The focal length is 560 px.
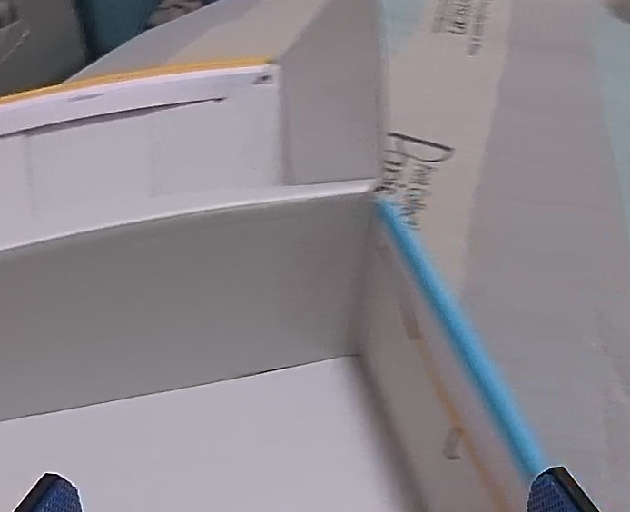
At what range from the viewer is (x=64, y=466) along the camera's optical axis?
0.277m

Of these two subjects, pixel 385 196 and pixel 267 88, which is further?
pixel 267 88

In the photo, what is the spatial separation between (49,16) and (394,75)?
0.551 meters

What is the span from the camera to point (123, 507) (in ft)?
0.859

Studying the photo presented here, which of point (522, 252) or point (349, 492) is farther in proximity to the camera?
point (522, 252)

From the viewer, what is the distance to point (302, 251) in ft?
0.932

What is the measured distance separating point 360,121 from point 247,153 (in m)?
0.209

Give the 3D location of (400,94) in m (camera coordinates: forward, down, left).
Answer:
(0.671, -0.202, -0.106)

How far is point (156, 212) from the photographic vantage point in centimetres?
25.1

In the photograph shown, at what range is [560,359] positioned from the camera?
345 mm

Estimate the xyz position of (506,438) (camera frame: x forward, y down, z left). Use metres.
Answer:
(0.175, 0.061, -0.066)

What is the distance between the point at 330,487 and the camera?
0.277 m

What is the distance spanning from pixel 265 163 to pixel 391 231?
257 mm

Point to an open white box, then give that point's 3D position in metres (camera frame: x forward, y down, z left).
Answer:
[90, 314], at (0.269, 0.028, 0.115)

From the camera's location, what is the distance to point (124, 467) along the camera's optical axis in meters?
0.280

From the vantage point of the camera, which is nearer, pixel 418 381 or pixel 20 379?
pixel 418 381

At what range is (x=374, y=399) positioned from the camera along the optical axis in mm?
320

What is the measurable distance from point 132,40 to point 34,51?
0.580 feet
